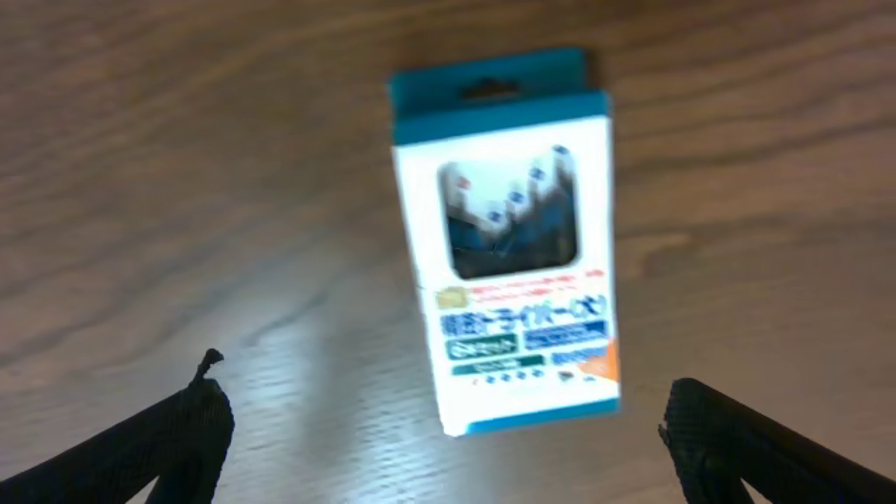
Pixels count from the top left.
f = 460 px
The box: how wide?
2.9 inches.

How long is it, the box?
5.8 inches.

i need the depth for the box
6.2 inches.

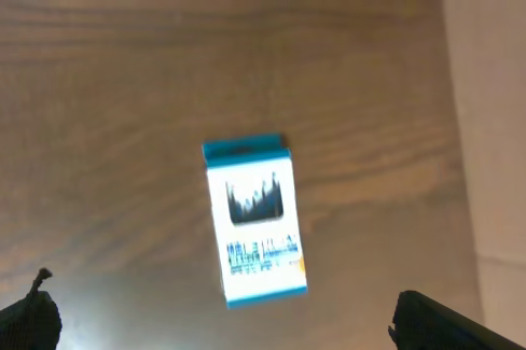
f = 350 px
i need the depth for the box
12.1 inches.

